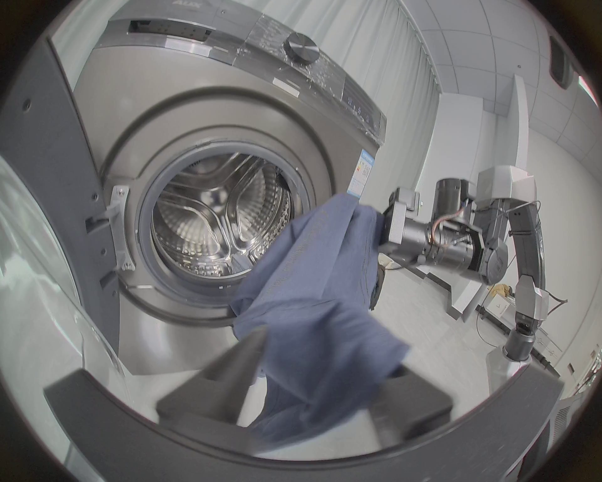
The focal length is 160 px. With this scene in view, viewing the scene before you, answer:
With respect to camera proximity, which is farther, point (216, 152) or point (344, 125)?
point (344, 125)

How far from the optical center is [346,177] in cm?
35.5

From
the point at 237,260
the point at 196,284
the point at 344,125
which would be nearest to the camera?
the point at 344,125

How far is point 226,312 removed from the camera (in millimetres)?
334

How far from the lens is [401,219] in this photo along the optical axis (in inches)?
6.68

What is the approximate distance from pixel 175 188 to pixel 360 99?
1.762ft

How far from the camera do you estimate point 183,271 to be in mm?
305

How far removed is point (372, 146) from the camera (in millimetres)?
354

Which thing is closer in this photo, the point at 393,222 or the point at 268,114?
the point at 393,222

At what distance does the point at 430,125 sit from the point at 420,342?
2.681m

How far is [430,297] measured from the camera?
4.891ft

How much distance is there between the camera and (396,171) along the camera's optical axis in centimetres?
148.9

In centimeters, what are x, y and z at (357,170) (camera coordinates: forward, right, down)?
(36.3, 13.7, -16.8)

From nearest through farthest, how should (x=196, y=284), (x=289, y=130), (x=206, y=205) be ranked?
(x=289, y=130), (x=196, y=284), (x=206, y=205)

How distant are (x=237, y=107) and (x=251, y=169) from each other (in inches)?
13.41

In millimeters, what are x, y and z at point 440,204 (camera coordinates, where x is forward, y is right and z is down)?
(174, 187, -48)

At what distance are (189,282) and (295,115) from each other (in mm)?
383

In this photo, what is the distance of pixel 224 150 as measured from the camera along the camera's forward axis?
0.198 m

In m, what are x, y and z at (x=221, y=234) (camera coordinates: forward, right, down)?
(0.551, -0.283, -0.022)

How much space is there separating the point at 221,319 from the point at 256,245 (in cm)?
35.3

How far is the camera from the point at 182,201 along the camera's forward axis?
42.8cm

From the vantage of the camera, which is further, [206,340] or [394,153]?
[394,153]

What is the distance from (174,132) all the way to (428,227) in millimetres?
346
